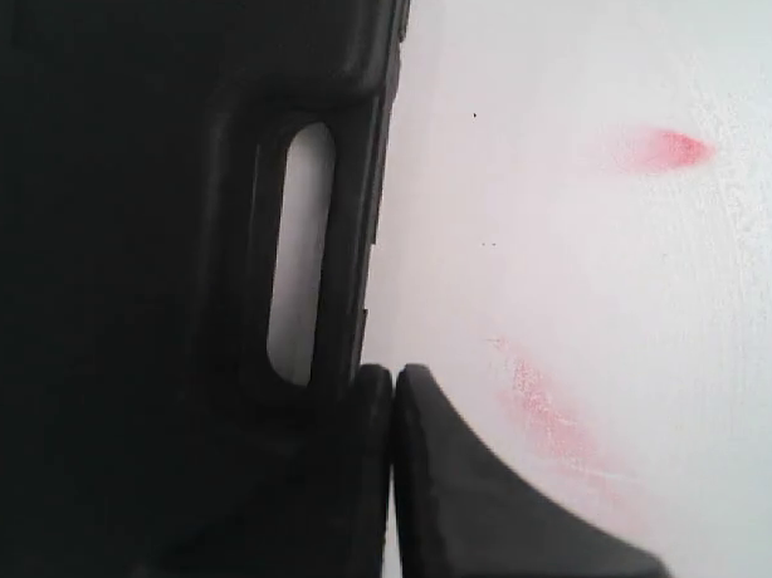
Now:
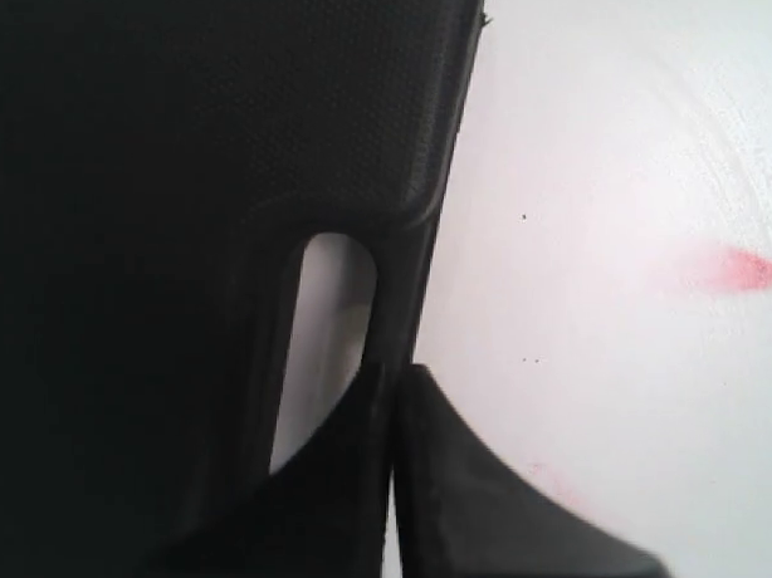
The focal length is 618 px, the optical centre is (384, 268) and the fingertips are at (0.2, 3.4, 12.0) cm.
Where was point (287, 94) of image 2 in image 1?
out of view
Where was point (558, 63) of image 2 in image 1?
out of view
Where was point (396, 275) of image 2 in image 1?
[348, 142]
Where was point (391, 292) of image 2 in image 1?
[344, 157]
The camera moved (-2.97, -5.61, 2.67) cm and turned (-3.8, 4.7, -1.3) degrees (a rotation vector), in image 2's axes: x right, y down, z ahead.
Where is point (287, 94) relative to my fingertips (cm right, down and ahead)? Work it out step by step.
Match in image 1: out of view, so can't triangulate
Depth ≈ 14.7 cm
Right of the camera = (x − centre x) × depth ÷ focal length = (287 − 384) × 14.7 ÷ 618 = -2.3 cm
Down from the camera = (y − centre y) × depth ÷ focal length = (94 − 268) × 14.7 ÷ 618 = -4.1 cm
From the fingertips = (right, down, depth) − fingertips = (-2.3, -4.1, 14.7) − (0.2, 3.4, 12.0) = (-2.5, -7.5, 2.7) cm
Between the fingers? no
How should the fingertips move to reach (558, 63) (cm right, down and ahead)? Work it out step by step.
Match in image 1: out of view, so can't triangulate
Depth ≈ 19.3 cm
Right of the camera = (x − centre x) × depth ÷ focal length = (558 − 384) × 19.3 ÷ 618 = 5.4 cm
Down from the camera = (y − centre y) × depth ÷ focal length = (63 − 268) × 19.3 ÷ 618 = -6.4 cm
From the fingertips = (right, down, depth) − fingertips = (5.4, -6.4, 19.3) − (0.2, 3.4, 12.0) = (5.2, -9.8, 7.3) cm
Between the fingers? no
